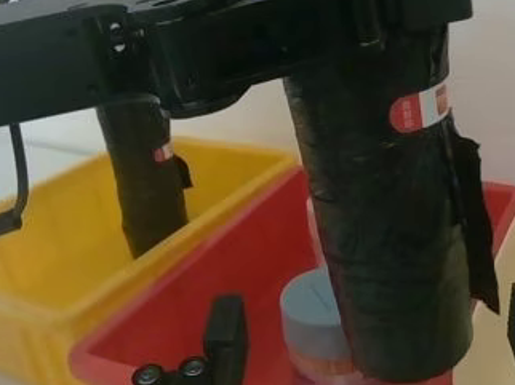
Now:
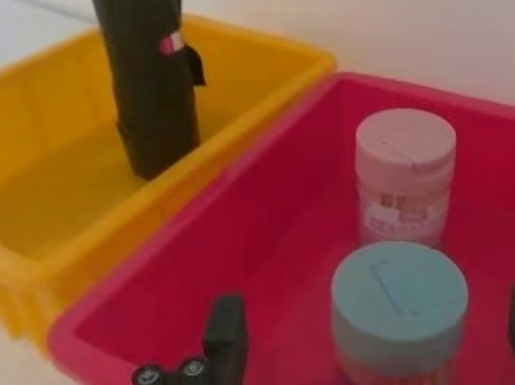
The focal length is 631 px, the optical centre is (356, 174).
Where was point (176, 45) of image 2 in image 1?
[167, 155]
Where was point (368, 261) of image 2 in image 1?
[308, 281]
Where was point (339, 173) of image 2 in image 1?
[306, 248]
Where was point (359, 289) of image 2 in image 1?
[299, 299]
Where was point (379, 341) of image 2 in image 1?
[313, 329]
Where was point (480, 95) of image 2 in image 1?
hidden
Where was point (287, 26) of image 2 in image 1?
[260, 139]
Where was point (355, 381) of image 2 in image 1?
[303, 371]
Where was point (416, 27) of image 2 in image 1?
hidden
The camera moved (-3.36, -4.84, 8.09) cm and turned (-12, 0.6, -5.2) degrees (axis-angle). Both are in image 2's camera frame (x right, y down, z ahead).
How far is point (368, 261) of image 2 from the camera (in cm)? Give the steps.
Same point in image 1: (308, 281)
Lens distortion: small
Corrected for the turn = (308, 281) rotated by (12, -0.6, 5.2) degrees = (299, 143)
Disparity in y = 143 - 261 = -118 px
Pixels from centre = 143 - 174 = -31 px
Depth = (focal length * move down - pixels from centre * move ahead) / disparity = (631 * (-4.84) - (-31) * 8.09) / (-118) = (-3054.04 - (-250.79)) / (-118) = -2803.25 / (-118) = 23.8 cm
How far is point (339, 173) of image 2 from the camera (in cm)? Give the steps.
Same point in image 1: (306, 248)
Lens distortion: small
Corrected for the turn = (306, 248) rotated by (12, -0.6, 5.2) degrees = (299, 110)
Disparity in y = 110 - 173 = -63 px
Pixels from centre = 110 - 174 = -64 px
Depth = (focal length * move down - pixels from centre * move ahead) / disparity = (631 * (-4.84) - (-64) * 8.09) / (-63) = (-3054.04 - (-517.76)) / (-63) = -2536.28 / (-63) = 40.3 cm
